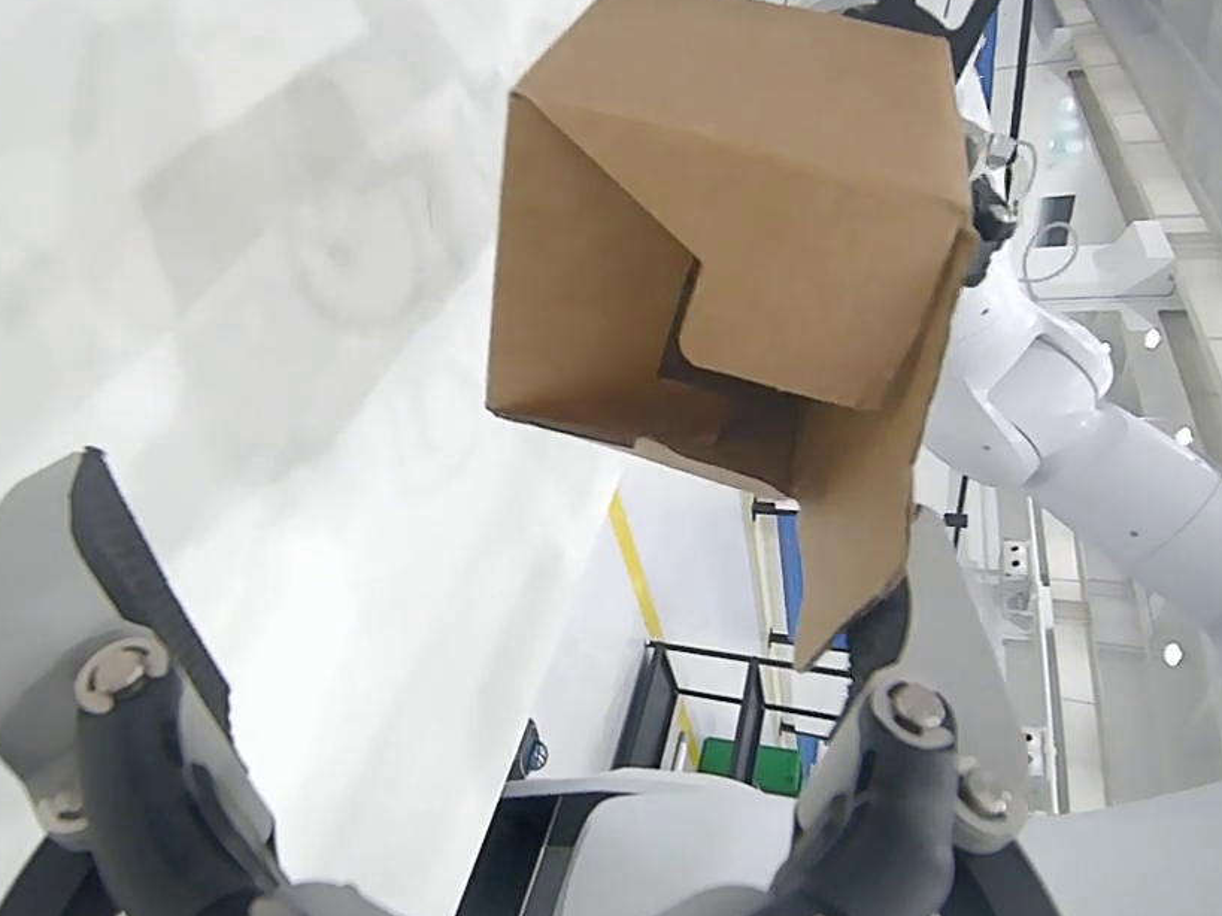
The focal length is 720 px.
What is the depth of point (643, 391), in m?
0.171
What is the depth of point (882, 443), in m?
0.126
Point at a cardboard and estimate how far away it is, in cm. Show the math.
Pixel: (736, 239)
Edges: (499, 236), (946, 334)
Size in pixels = √((946 − 499)² + (334 − 236)²) = 458 px
True size ≈ 8.6 cm
Distance = focal length × true size ÷ size in pixels = 720 × 8.6 ÷ 458 = 13.5 cm
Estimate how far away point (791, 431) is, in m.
0.175
